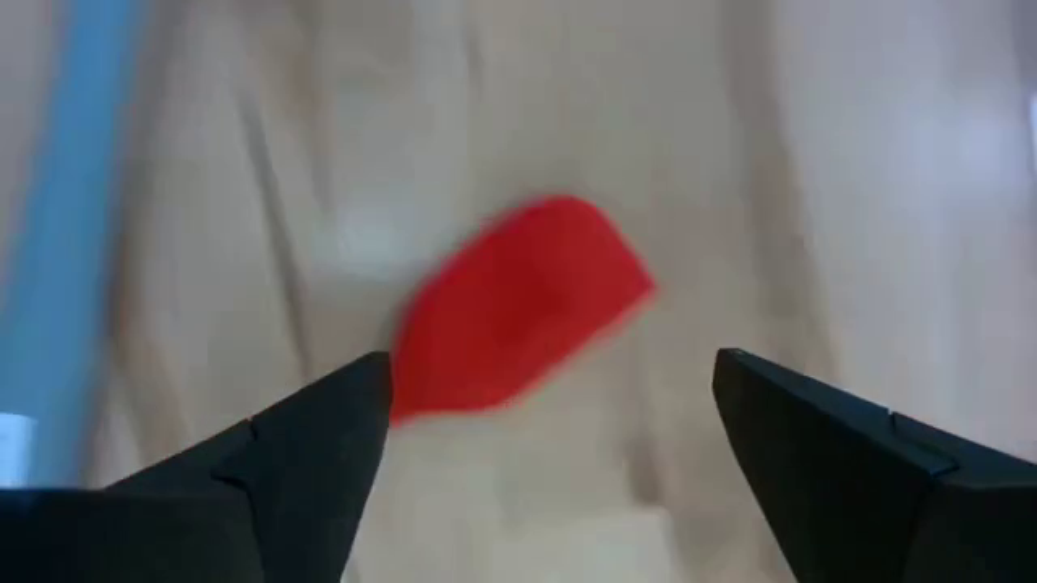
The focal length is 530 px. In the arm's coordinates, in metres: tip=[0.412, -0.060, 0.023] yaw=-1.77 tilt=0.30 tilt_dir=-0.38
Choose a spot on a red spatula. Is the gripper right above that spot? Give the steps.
Red spatula: pixel (541, 282)
Where the gripper would land: (551, 353)
Gap right in the image ≈ -0.003 m
Gap up in the image ≈ 0.019 m
Image right, in the arm's axes = (cos(yaw), sin(yaw)) = (cos(-1.77), sin(-1.77)) = (-0.198, -0.980)
Image up, in the arm's axes = (-sin(yaw), cos(yaw)) = (0.980, -0.198)
Move = gap right × image right + gap up × image up = -0.003 × (-0.198, -0.980) + 0.019 × (0.980, -0.198) = (0.019, -0.001) m
Goal = tip + move = (0.412, -0.060) + (0.019, -0.001) = (0.431, -0.061) m
Distance to move = √(0.019² + (-0.001)²) = 0.019 m
Lined up (within 0.02 m)? 0.019 < 0.02, so yes
